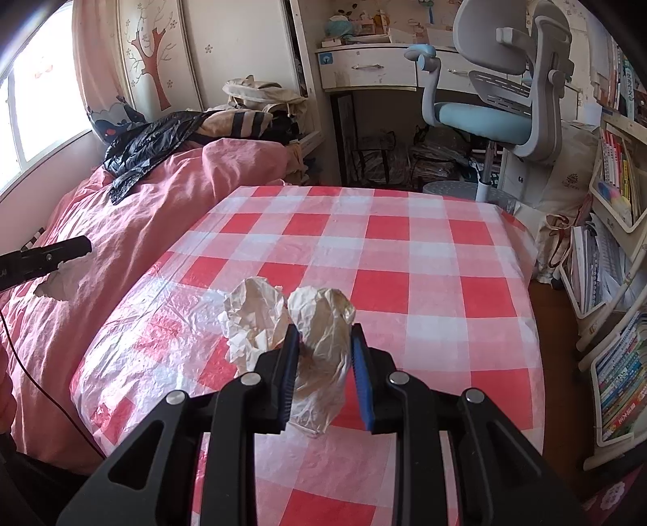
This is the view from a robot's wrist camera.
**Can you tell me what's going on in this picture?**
A black gripper is positioned around crumpled, pale paper over a table with a checked cover, in a bedroom with a bed, a desk and bookshelves.

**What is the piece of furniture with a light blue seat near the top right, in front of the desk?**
A swivel chair

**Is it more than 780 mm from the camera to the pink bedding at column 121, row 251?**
nope

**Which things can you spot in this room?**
Bed, covered table, crumpled paper, desk, swivel chair, books, gripper

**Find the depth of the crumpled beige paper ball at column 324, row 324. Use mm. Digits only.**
107

